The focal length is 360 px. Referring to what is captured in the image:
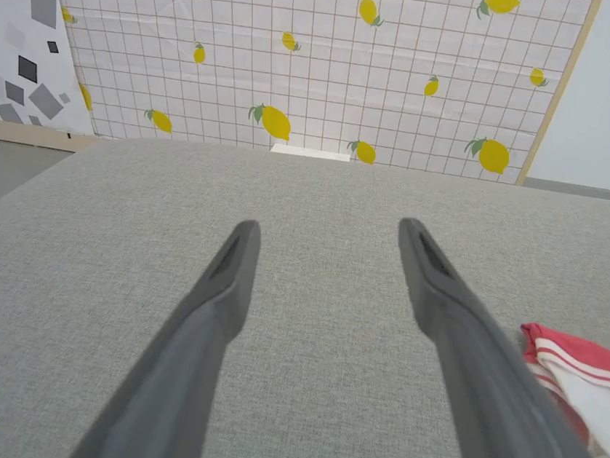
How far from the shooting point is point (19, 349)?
224 mm

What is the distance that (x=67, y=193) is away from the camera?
14.35 inches

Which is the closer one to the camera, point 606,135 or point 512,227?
point 512,227

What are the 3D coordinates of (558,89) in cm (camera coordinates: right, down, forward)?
(59.1, -32.6, 77.3)

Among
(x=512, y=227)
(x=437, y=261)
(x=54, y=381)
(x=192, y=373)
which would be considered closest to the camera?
(x=192, y=373)

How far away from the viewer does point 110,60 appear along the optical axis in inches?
36.21

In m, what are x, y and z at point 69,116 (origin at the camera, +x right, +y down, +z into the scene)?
(-0.705, -0.336, 1.044)

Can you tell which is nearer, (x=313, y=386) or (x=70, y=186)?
(x=313, y=386)

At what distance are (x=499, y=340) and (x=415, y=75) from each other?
87.2 centimetres

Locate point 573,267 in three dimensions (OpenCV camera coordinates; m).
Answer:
(0.239, 0.035, 0.304)

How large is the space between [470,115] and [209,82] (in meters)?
0.675

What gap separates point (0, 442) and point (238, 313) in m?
0.194

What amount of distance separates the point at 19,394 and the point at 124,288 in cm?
8.4

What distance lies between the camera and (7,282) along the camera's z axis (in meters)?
0.265

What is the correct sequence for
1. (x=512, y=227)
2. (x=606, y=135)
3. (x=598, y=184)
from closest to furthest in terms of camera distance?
(x=512, y=227), (x=606, y=135), (x=598, y=184)

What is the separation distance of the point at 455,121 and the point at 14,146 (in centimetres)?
136.3

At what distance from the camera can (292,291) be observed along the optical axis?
26.6cm

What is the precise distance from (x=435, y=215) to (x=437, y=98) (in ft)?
1.968

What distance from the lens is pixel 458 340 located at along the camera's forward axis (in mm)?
70

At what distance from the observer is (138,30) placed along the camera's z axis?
0.860m

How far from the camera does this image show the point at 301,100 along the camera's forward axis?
0.897 m

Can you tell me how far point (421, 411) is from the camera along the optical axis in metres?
0.204

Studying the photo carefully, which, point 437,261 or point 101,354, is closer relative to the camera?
point 437,261
